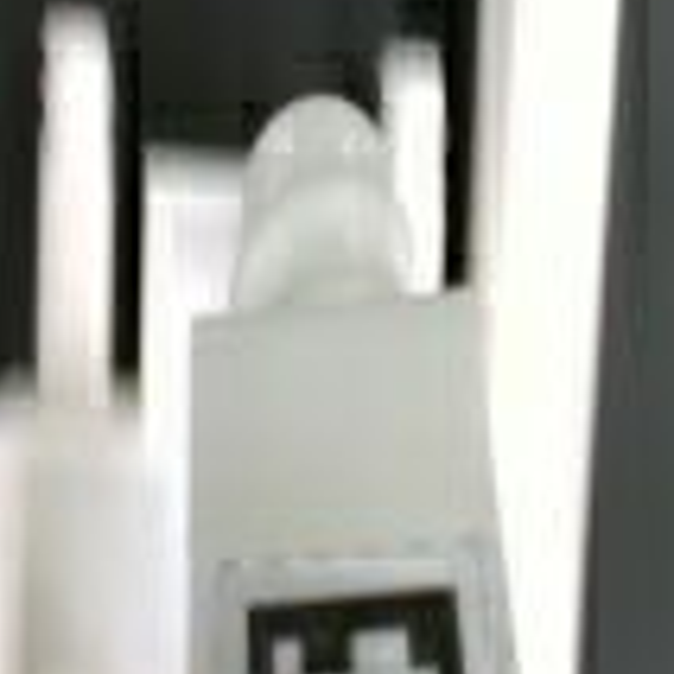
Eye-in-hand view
**Need depth of point (448, 73) from the camera. (Unit: centimeters)**
22.7

**Measure how far point (397, 28) and point (155, 193) are from each other. (Unit: centimeters)**
5.7

**From this vantage point, how far off is point (397, 28)? (Unit: centimeters)**
22.5

**What depth would a depth sensor at the camera report for point (664, 85)? (Unit: centimeters)**
23.2

**Camera-to-point (480, 60) range? (Unit: centimeters)**
22.6

**i need the depth for point (92, 73)
(Unit: centimeters)**
21.8

**How far would I have to move to get from point (22, 41) to point (448, 73) in a straight line? (Unit: centimeters)**
9.3

